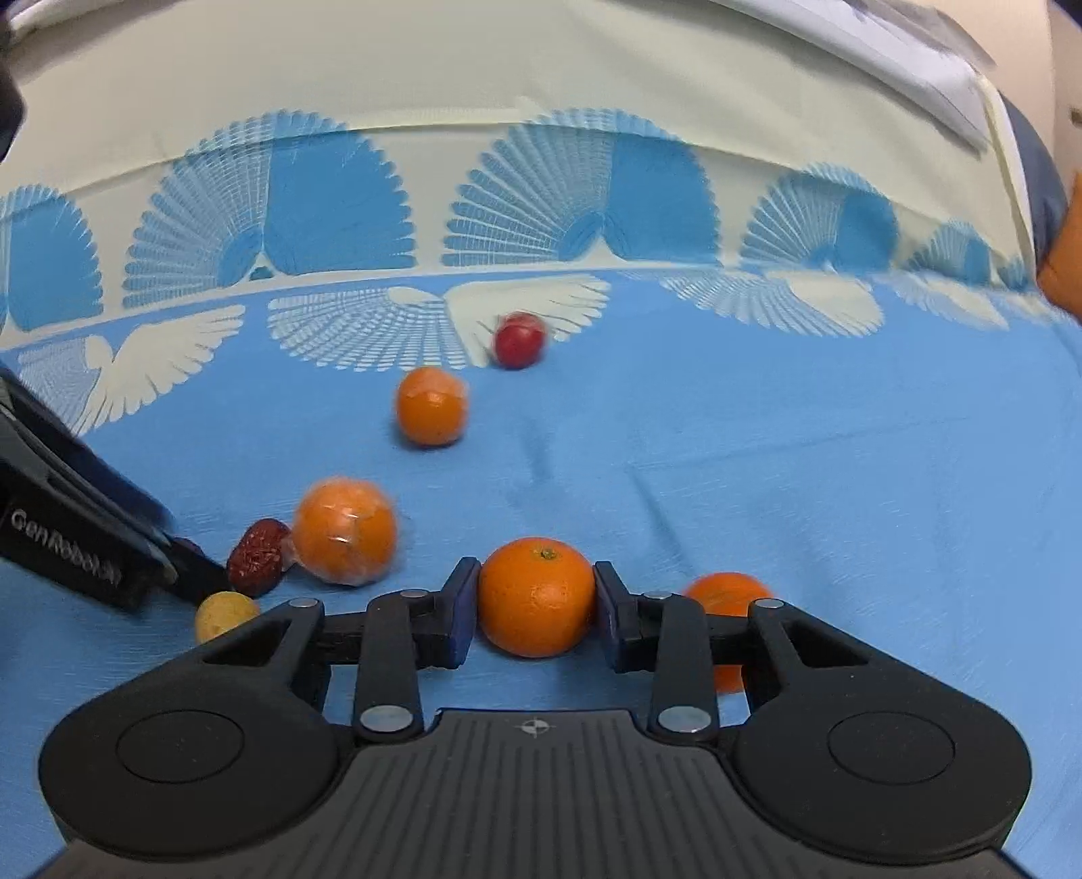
If a loop walks image rows from top to bottom, which of the tangerine located at column 536, row 596 or the small red fruit located at column 519, row 340 does it hit last? the tangerine
Would the lens need a shorter focus distance for the small red fruit located at column 519, row 340 than for the tangerine located at column 536, row 596? no
